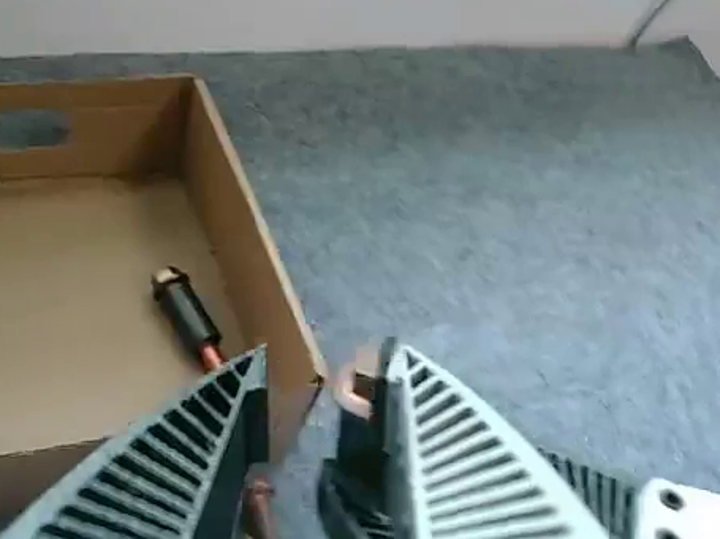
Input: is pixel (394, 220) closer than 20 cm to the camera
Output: No.
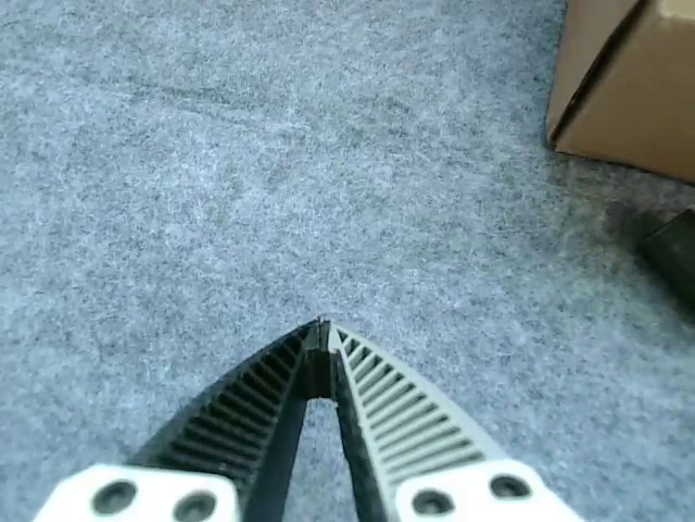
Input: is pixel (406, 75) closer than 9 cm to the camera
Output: No.
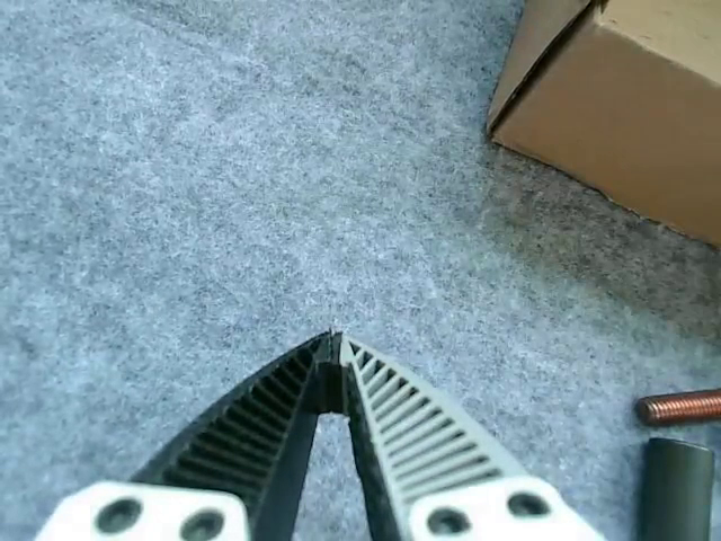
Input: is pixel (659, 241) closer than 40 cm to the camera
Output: Yes.
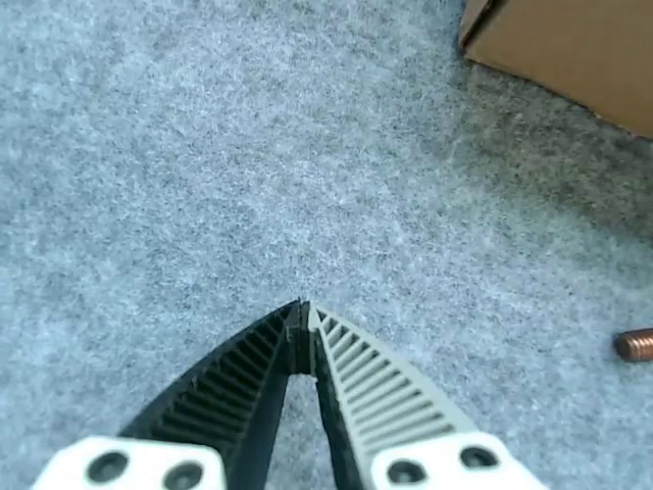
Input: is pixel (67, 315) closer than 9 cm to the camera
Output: No.
